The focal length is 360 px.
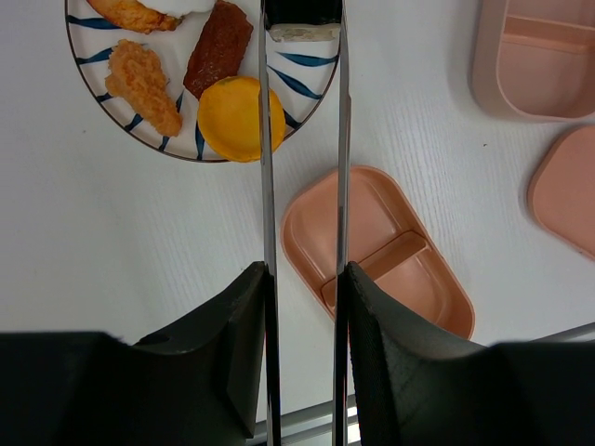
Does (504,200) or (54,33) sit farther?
(504,200)

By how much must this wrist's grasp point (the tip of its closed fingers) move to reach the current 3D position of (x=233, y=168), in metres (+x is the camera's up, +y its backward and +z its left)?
(0.065, -0.156, 0.059)

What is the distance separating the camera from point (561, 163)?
317 millimetres

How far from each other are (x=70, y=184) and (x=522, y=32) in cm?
39.4

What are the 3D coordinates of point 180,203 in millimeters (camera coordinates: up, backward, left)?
(17, -308, 103)

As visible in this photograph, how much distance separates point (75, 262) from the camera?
0.311 meters

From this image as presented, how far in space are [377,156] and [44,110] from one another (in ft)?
0.899

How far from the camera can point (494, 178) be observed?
1.061 feet

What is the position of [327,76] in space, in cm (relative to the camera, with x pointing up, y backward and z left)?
(11.7, -28.7, -2.0)

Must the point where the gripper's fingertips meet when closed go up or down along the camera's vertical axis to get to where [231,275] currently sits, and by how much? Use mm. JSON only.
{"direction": "down", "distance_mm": 27}

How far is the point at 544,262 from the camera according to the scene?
34.2 centimetres

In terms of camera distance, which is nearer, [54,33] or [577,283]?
[54,33]

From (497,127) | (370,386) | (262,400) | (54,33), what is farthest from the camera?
(262,400)

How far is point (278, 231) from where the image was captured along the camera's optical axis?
318mm

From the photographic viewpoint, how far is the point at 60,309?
0.319 m

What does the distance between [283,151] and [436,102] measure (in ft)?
0.449

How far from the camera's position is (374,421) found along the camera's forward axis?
0.084 metres

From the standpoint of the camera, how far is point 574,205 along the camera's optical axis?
1.069 feet

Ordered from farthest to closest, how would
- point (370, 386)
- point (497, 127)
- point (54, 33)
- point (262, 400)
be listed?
1. point (262, 400)
2. point (497, 127)
3. point (54, 33)
4. point (370, 386)

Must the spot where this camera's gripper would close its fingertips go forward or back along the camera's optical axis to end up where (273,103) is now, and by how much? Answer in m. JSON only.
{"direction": "forward", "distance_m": 0.119}

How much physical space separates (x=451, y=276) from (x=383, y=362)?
244mm

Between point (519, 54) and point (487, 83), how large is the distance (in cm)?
5.3

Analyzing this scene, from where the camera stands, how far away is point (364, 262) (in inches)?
12.66

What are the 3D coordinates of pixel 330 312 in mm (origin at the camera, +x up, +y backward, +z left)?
(-72, -292, -23)

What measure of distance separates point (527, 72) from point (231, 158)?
25.7 cm

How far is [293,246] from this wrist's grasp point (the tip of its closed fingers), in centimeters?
16.4
